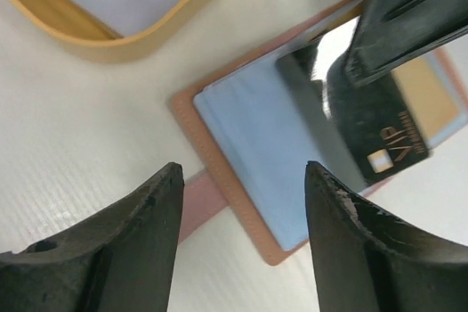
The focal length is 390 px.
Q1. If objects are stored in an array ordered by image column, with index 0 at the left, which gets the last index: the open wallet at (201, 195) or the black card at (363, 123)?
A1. The black card.

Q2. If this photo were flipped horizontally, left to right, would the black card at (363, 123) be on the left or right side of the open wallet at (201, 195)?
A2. Left.

